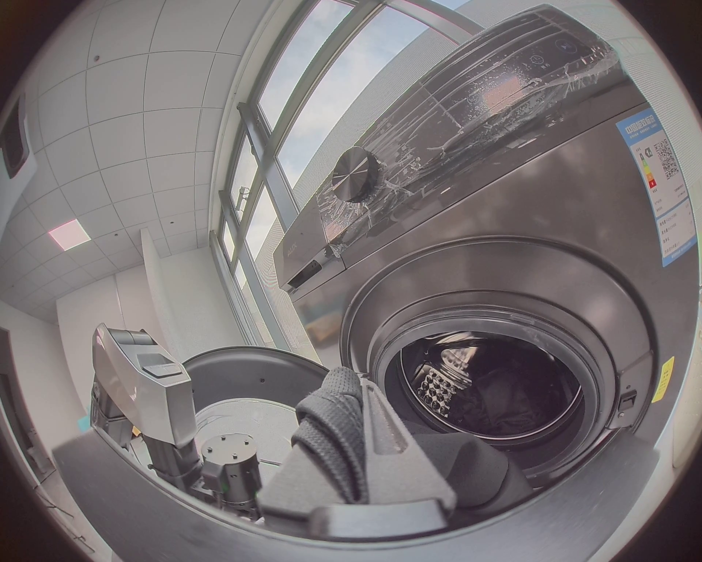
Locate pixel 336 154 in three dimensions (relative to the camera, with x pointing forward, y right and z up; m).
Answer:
(0.977, -0.084, 0.726)

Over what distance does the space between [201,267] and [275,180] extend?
2.698 metres

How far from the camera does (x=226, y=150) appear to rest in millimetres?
1746

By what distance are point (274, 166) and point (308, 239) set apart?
150.6cm

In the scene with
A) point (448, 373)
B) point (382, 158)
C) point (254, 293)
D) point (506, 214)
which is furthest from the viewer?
point (254, 293)

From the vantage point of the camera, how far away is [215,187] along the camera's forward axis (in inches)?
83.83

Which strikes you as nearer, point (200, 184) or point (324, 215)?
point (324, 215)

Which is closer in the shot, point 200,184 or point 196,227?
point 200,184

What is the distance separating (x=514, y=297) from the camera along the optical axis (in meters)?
0.130

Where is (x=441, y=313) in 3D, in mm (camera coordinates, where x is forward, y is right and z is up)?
(181, 91, -34)

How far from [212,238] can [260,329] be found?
6.042 feet

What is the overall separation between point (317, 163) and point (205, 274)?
3.088 m

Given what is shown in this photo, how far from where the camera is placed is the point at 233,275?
9.707 ft

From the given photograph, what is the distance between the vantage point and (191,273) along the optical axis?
278.5 cm

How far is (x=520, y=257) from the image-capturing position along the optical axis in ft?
0.383

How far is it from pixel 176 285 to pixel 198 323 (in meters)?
0.795

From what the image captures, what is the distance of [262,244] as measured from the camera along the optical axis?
6.443 ft

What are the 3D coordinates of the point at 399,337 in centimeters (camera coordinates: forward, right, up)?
(22.4, 5.9, -7.0)

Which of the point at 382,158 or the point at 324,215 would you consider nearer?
the point at 382,158

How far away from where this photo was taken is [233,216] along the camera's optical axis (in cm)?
228.6

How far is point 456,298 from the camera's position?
0.169m

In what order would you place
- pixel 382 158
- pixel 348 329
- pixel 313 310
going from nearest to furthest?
pixel 382 158
pixel 348 329
pixel 313 310

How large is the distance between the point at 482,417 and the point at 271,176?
5.780 ft
